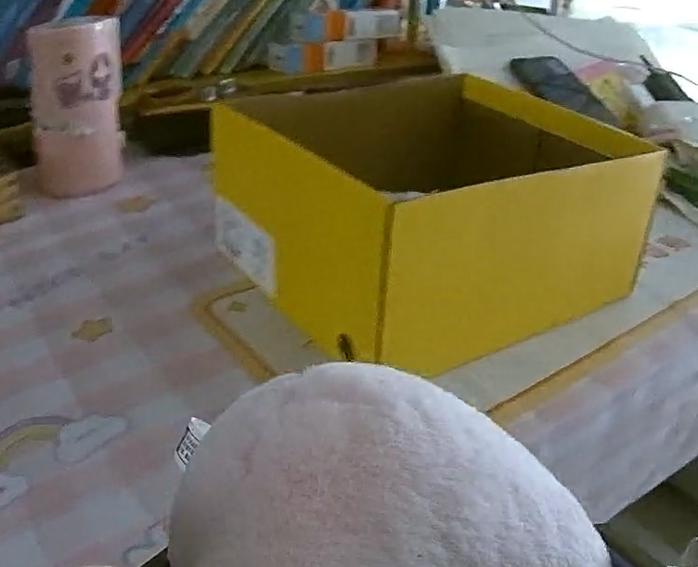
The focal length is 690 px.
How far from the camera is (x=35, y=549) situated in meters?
0.277

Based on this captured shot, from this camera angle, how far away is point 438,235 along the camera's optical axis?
343 millimetres

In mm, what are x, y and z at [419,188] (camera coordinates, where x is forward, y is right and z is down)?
(606, 61, -84)

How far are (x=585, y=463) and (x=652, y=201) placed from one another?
0.188m

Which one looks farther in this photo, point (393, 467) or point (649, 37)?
point (649, 37)

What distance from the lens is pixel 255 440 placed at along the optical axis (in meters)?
0.103

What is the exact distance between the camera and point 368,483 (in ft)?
0.314

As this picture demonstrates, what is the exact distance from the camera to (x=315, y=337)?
421 mm

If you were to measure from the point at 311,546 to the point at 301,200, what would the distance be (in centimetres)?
31.3

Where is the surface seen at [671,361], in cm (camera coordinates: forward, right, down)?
(42.8, 21.5, 4.9)

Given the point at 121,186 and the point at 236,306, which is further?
the point at 121,186

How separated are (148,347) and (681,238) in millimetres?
473

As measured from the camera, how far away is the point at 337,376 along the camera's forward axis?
0.349 ft

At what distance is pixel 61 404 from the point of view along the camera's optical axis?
36.6 cm

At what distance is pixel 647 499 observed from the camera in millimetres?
1252

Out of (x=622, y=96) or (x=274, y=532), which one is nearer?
(x=274, y=532)

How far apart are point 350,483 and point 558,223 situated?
328 millimetres
